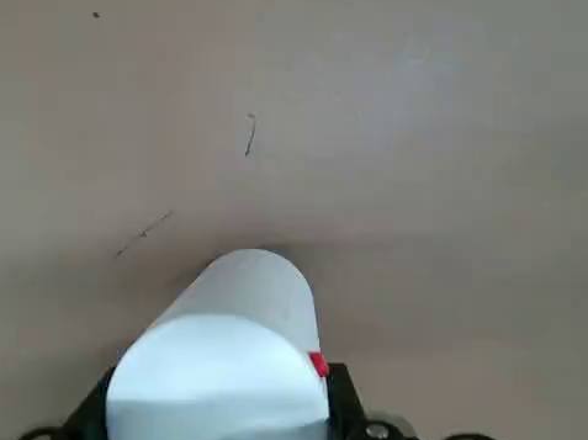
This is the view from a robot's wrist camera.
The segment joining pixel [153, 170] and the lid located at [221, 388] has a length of 144 millimeters.
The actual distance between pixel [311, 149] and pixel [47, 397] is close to 186 millimeters.
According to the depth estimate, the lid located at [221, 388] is 114 millimeters from the camera.
